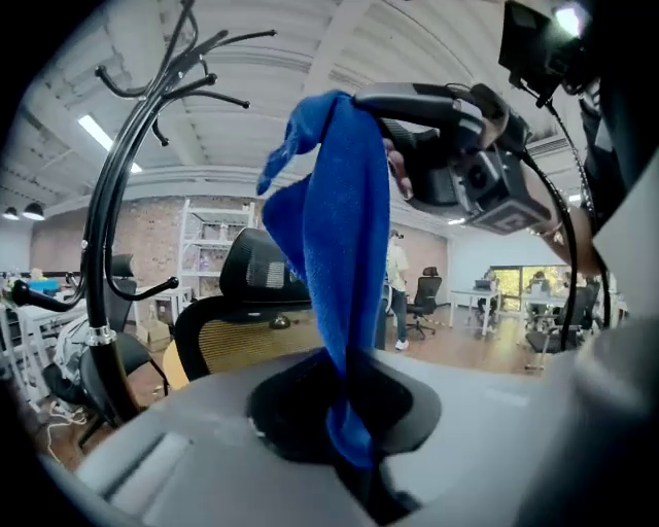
- Is it the case that point (445,245) lies farther from the camera than point (272,311)? Format: JSON
- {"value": true}
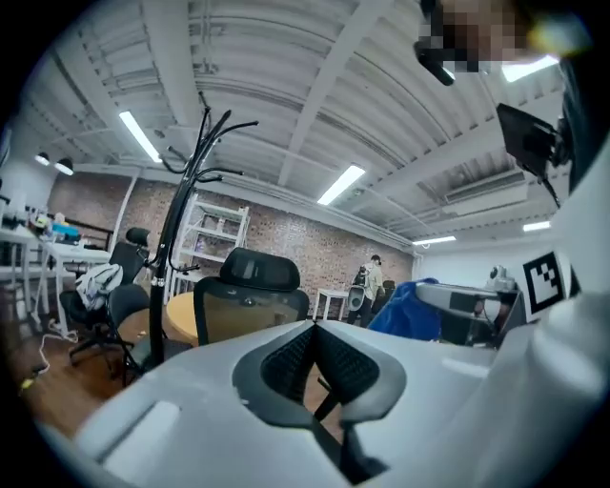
- Is it the case that point (427,151) lies farther from the camera than the cloth @ (405,309)? Format: JSON
- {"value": true}
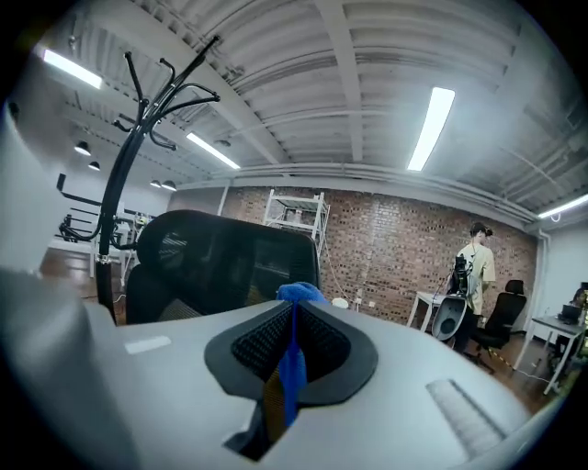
- Is it the case that point (282,213) lies farther from the camera than the chair @ (221,258)? Format: JSON
- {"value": true}
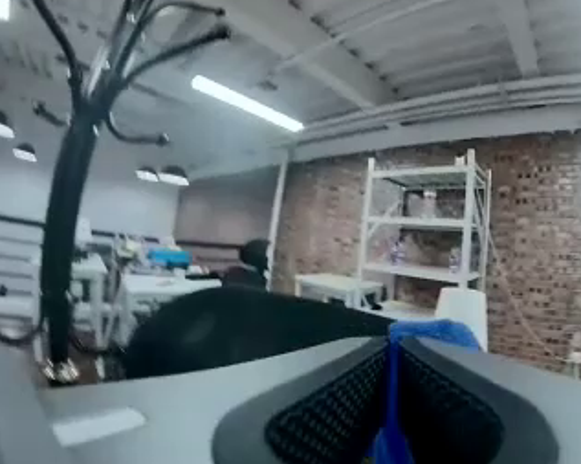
- Is it the case that point (363,197) lies farther from the camera than point (422,134)? Format: JSON
- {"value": true}
